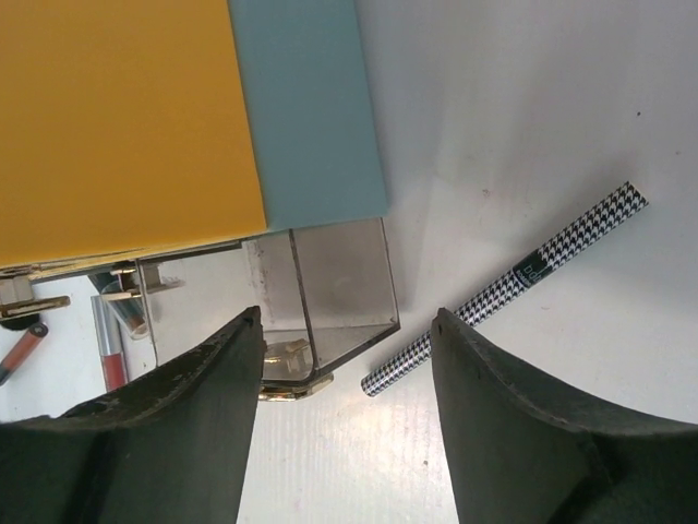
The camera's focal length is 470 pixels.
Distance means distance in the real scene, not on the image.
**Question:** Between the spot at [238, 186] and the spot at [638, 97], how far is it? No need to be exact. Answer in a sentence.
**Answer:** The spot at [238, 186] lies at a distance from the spot at [638, 97] of about 5 inches.

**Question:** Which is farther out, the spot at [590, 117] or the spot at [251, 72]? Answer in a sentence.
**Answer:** Between the spot at [590, 117] and the spot at [251, 72], the more distant from the lens is the spot at [590, 117].

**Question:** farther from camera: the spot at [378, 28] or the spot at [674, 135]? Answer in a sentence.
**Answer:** Out of the spot at [378, 28] and the spot at [674, 135], the one further from the camera is the spot at [378, 28].

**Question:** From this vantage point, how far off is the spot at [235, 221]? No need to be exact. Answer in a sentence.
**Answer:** Measured from the camera, the spot at [235, 221] is 5 inches away.

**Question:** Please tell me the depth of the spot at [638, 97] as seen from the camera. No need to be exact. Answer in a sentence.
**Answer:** Seen from the camera, the spot at [638, 97] lies at a depth of 6 inches.

